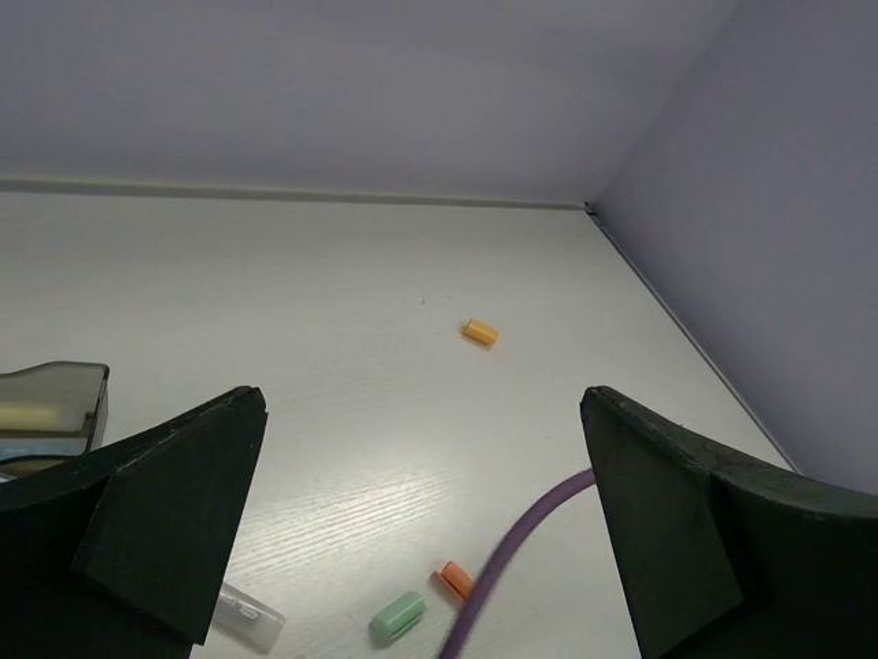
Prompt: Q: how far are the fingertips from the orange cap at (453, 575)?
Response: 362 millimeters

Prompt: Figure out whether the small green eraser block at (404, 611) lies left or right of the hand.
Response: Left

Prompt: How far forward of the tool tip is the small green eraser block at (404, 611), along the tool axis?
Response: 16 millimeters

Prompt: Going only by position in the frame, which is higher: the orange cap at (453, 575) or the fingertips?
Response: The fingertips

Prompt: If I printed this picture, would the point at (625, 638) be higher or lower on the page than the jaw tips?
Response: Lower

